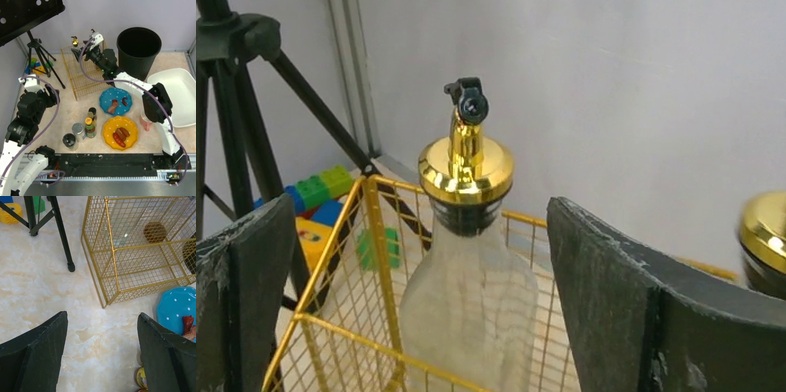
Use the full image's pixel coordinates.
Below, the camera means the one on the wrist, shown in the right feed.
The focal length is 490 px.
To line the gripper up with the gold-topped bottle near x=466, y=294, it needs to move 0.017 meters right.
